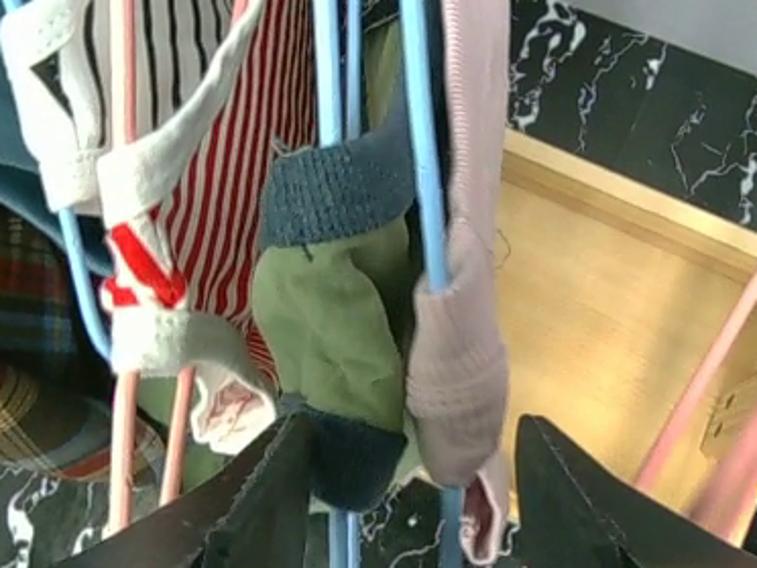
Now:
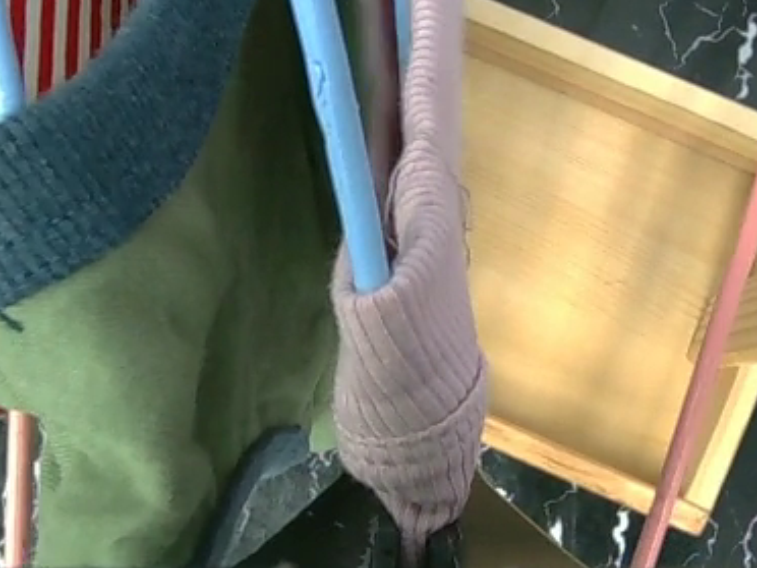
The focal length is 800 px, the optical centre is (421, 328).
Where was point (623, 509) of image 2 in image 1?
out of view
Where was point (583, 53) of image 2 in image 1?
[605, 182]
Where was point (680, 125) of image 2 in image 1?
[691, 245]
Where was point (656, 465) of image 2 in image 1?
hidden
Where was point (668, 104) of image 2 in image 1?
[679, 226]
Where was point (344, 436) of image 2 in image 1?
moved
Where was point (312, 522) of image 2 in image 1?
on the gripper
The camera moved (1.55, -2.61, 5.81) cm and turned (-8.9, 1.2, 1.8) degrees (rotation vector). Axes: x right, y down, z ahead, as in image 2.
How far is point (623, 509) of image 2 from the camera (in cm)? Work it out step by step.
Same point in image 1: out of view, so can't triangulate
Depth by eye ≈ 48.8 cm
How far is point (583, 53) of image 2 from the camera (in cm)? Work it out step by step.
Same point in image 1: (605, 182)
Lens distortion: small
Without the rotation = (605, 182) rotated by (8.9, -1.2, -1.8) degrees = (588, 44)
Disparity in y = 44 - 53 = -9 px, too small to triangulate
Depth by eye ≈ 46.2 cm
